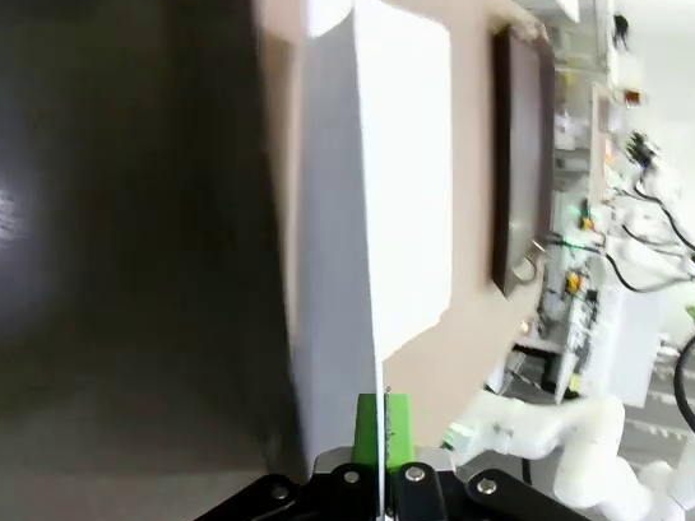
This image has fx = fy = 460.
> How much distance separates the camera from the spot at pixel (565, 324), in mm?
Close to 2439 mm.
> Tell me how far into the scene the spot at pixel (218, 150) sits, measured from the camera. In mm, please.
Roughly 226 mm.
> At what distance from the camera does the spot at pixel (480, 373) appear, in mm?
Approximately 686 mm.
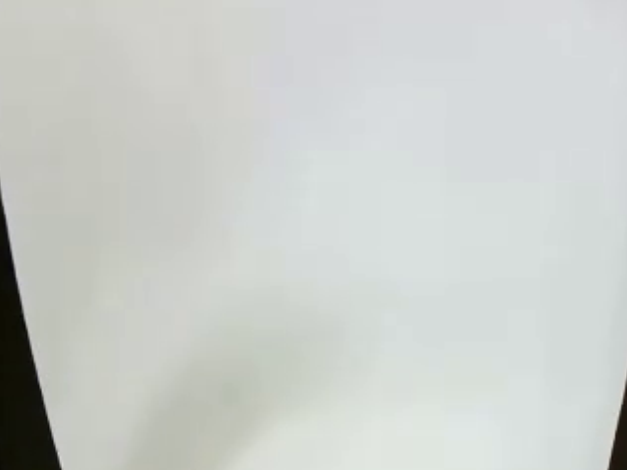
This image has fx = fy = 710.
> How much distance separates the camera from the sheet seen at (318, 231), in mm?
Close to 205 mm.
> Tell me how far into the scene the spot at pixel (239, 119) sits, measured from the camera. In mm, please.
Roughly 187 mm.
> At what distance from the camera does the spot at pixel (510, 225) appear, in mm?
Approximately 237 mm.
